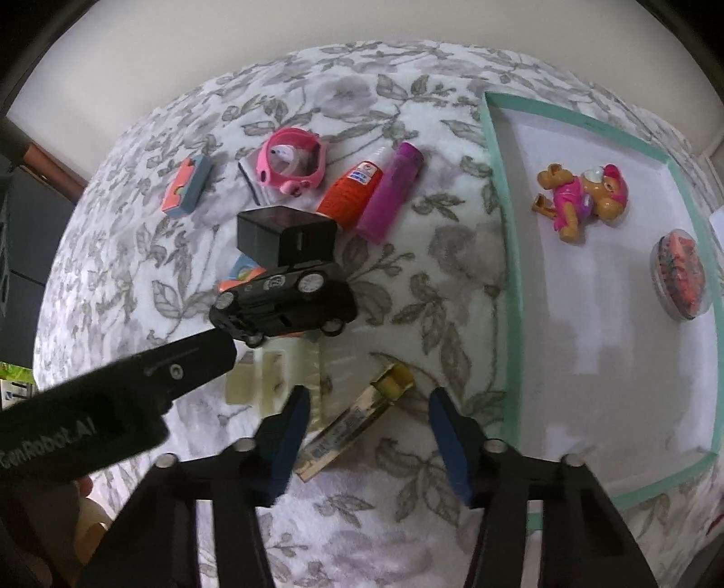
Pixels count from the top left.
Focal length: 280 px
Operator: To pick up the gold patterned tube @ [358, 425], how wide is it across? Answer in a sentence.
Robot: The breadth of the gold patterned tube @ [358, 425] is about 1.3 cm.
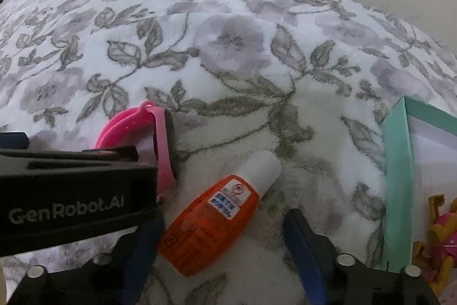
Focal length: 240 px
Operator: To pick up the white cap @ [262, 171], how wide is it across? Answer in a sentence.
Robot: The breadth of the white cap @ [262, 171] is about 1.8 cm.
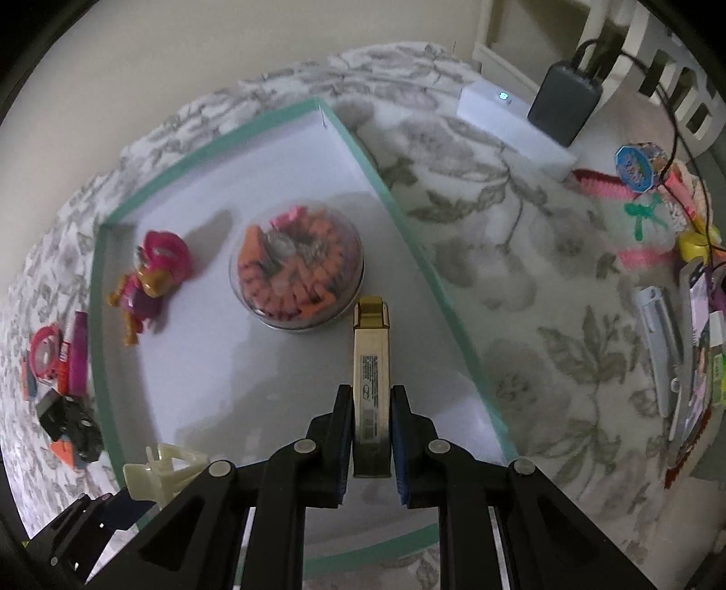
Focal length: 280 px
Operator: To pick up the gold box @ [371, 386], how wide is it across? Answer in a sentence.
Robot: The breadth of the gold box @ [371, 386] is about 1.6 cm.
